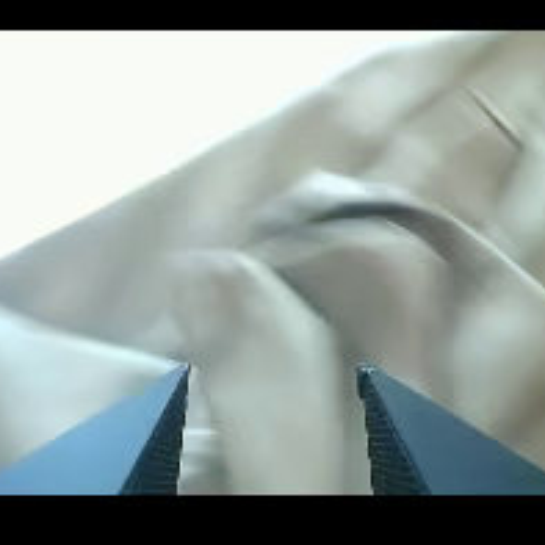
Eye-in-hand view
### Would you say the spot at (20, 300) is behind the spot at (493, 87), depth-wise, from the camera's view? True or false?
false

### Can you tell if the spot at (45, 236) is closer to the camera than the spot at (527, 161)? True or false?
true

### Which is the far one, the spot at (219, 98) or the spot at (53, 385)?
the spot at (219, 98)

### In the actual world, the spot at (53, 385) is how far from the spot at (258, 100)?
16.8 centimeters

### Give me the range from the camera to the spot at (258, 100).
33.1 centimeters

